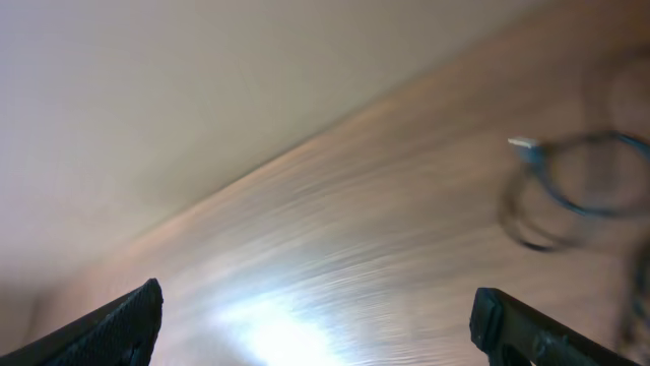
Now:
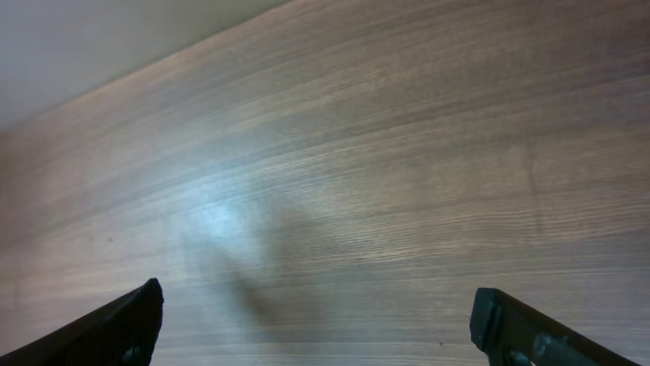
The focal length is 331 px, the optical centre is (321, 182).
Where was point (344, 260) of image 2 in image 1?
out of view
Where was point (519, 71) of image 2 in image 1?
[398, 226]
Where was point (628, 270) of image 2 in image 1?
out of view
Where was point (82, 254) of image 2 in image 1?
out of view
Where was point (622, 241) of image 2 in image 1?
out of view
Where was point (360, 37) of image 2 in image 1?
[291, 200]
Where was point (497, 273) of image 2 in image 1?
out of view
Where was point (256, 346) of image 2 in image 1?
out of view
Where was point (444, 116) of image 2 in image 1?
[347, 266]
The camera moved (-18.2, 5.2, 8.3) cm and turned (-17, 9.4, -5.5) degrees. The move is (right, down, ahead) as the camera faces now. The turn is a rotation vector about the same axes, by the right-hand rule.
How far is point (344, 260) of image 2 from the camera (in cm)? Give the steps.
Same point in image 1: out of view, so can't triangulate
Depth ≈ 38.2 cm
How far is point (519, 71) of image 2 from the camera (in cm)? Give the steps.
Same point in image 1: (398, 226)
Lens distortion: small
Without the rotation = (398, 226) rotated by (17, -9.4, 5.5) degrees = (342, 132)
Shift in x = 342 - 519 = -177 px
Pixels from centre = 342 - 321 = 21 px
Depth = (focal length * move right - pixels from centre * move ahead) / shift = (331 * (-18.2) - 21 * 8.3) / (-177) = (-6024.2 - 174.3) / (-177) = -6198.5 / (-177) = 35.0 cm
